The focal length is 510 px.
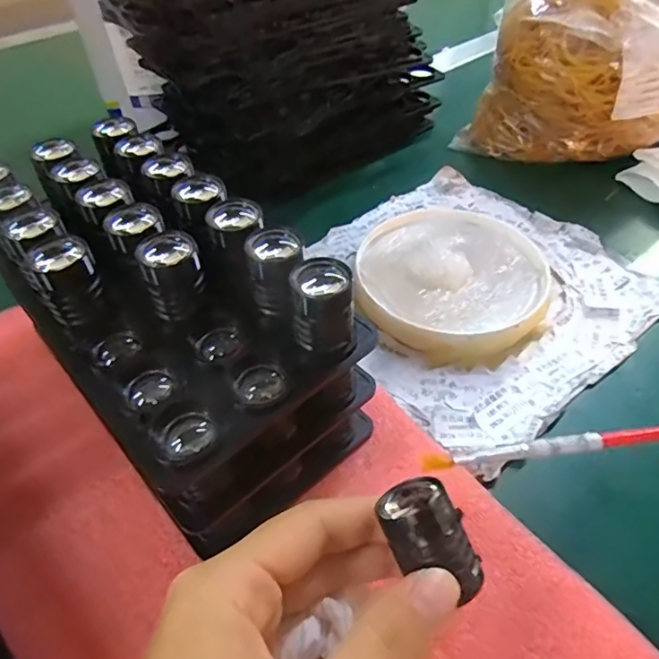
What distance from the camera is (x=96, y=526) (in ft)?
0.753

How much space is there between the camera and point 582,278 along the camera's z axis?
1.108 ft

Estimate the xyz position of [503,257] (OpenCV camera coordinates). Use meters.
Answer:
(0.115, -0.048, 0.340)

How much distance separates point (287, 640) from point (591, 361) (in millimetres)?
224

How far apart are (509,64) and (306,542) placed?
1.301 feet

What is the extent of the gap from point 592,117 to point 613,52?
4.5 centimetres

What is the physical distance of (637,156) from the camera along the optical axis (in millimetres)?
415

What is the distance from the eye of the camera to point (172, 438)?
180mm

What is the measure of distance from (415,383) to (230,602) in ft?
0.565

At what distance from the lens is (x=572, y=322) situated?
31.3 cm

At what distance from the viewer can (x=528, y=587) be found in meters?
0.207

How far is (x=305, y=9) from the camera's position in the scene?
348 millimetres

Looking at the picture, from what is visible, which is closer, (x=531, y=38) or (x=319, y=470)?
(x=319, y=470)

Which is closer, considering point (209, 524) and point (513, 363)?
point (209, 524)

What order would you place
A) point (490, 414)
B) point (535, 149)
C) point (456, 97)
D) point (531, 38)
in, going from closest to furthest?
1. point (490, 414)
2. point (531, 38)
3. point (535, 149)
4. point (456, 97)

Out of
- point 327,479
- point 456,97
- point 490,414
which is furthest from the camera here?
point 456,97

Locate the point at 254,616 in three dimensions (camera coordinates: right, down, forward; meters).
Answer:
(-0.020, 0.078, 0.139)

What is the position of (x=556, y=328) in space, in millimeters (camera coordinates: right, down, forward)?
(137, -1, 310)

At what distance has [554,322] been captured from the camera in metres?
0.313

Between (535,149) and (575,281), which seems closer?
(575,281)

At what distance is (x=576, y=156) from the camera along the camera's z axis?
0.425 metres

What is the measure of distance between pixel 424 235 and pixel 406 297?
6.5cm

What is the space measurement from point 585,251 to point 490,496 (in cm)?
20.7
